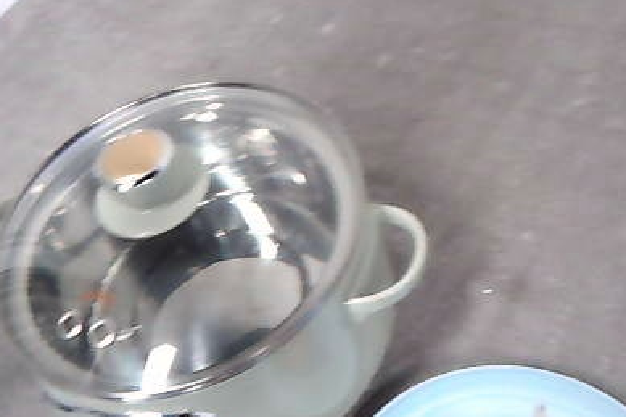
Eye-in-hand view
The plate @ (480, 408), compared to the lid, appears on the right side in the image.
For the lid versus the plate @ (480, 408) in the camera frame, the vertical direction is up.
